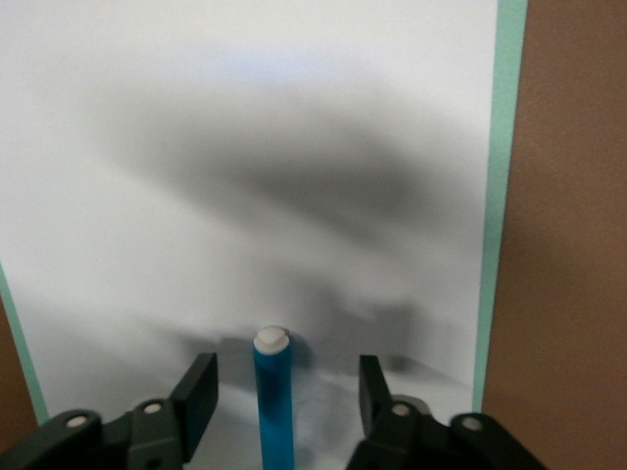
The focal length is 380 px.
* **lateral move to align with the blue marker:** 0.7 cm to the left
* **Image up/down needed from the gripper's centerline for the blue marker:** down
